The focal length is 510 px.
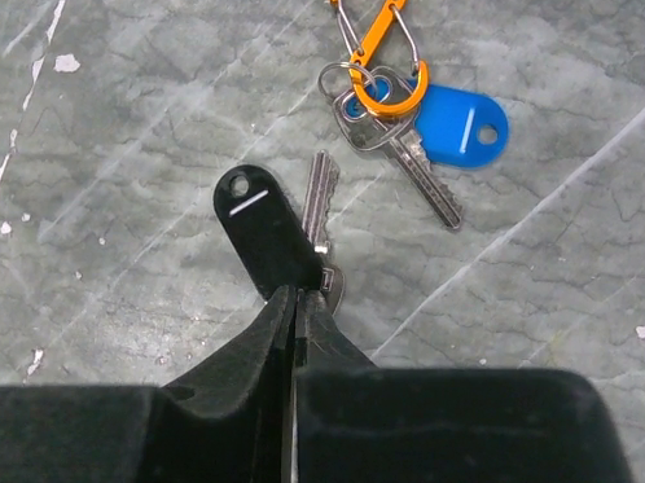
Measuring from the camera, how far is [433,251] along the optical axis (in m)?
0.158

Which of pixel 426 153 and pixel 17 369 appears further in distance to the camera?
pixel 17 369

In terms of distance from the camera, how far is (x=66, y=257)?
0.172 meters

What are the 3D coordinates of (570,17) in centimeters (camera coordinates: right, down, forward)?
(7.3, -6.6, 14.9)

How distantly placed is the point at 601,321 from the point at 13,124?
201 millimetres

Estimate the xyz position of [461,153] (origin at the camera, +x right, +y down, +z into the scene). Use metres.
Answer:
(0.042, -0.026, 0.153)

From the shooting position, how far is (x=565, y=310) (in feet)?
0.508

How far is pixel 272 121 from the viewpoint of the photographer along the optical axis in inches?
6.33

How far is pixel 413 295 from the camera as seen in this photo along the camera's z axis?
160 mm

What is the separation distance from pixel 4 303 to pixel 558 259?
185mm

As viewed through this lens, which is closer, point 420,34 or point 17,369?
point 420,34

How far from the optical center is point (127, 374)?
6.79 inches

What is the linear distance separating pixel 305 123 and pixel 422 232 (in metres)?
0.050

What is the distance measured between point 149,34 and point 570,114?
5.26 inches

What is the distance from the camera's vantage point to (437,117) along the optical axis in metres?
0.153

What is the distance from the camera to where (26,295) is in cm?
17.5

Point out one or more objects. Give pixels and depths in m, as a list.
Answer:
- orange carabiner (372, 22): 0.155 m
- blue tag (455, 136): 0.153 m
- black key tag (264, 227): 0.160 m
- metal key (316, 210): 0.161 m
